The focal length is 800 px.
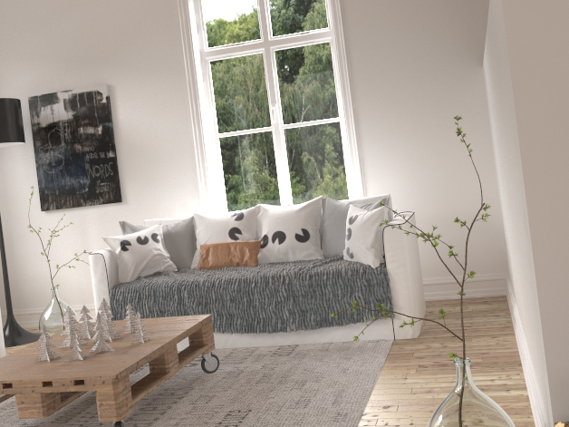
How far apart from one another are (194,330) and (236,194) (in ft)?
7.44

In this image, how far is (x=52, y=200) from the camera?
244 inches

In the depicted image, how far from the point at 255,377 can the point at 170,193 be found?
7.59 feet

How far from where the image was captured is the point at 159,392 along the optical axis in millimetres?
3937

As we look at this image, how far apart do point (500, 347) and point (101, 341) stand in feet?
6.46

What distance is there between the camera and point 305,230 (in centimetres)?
502

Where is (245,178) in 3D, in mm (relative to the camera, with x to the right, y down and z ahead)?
(-300, -268, 6073)

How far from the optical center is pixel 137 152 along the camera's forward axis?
604 centimetres

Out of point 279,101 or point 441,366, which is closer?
point 441,366

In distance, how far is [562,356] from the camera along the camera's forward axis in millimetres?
2228

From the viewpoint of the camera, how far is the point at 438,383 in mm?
3589

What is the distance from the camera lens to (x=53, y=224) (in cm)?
624

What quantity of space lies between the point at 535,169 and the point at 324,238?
9.39ft

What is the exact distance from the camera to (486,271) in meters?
5.53

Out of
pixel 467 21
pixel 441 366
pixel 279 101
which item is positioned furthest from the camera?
pixel 279 101

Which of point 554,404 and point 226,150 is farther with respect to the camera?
point 226,150

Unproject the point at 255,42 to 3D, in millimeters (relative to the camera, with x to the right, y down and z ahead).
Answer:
(-213, -1281, 5954)

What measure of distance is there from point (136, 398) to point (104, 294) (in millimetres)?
1773

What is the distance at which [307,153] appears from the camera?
5.95 m

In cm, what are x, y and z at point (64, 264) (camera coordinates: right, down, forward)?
(-172, 40, 625)

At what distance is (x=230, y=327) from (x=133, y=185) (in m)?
1.81

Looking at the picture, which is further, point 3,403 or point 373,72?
point 373,72

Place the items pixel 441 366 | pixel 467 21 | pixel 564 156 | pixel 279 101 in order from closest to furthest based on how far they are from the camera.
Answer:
1. pixel 564 156
2. pixel 441 366
3. pixel 467 21
4. pixel 279 101
